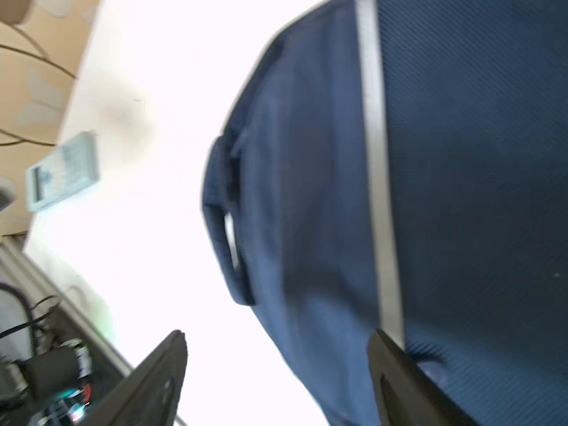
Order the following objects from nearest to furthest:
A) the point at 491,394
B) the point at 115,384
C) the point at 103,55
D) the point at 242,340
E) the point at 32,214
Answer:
the point at 491,394 → the point at 242,340 → the point at 115,384 → the point at 103,55 → the point at 32,214

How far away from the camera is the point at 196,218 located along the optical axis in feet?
0.96

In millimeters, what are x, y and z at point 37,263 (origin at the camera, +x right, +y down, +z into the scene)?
(-437, 85, 408)

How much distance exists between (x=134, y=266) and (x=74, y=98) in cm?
31.0

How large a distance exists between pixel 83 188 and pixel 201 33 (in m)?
0.29

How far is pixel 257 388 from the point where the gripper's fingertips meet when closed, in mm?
209

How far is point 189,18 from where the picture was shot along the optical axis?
317 millimetres

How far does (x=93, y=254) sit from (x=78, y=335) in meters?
0.11

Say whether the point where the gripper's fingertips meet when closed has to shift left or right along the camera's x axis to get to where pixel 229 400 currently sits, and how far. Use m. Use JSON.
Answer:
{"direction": "left", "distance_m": 0.057}

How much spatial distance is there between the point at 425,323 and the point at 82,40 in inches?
26.08

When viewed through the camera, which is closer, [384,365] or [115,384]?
[384,365]

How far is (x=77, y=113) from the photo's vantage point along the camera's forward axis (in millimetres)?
390

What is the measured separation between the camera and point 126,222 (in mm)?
334

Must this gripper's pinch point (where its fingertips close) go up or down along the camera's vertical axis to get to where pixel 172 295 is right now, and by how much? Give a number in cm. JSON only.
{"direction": "down", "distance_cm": 5.1}

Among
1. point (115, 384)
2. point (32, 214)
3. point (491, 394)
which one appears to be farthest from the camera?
point (32, 214)

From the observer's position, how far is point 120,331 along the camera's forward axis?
1.087 ft

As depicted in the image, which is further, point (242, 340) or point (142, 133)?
point (142, 133)

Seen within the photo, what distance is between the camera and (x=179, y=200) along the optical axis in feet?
1.00

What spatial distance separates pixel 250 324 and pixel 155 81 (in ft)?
1.09

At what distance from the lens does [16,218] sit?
0.46 meters

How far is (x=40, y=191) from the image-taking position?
0.39 m

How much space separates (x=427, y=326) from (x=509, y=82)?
114 mm

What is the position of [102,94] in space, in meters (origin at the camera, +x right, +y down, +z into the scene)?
(-0.294, -0.179, 0.370)

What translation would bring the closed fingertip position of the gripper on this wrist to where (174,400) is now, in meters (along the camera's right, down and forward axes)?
(-0.036, 0.017, -0.007)

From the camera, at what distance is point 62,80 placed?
436 millimetres

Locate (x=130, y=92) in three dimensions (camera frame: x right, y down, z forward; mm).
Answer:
(-232, -170, 347)

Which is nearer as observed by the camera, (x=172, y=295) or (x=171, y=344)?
(x=171, y=344)
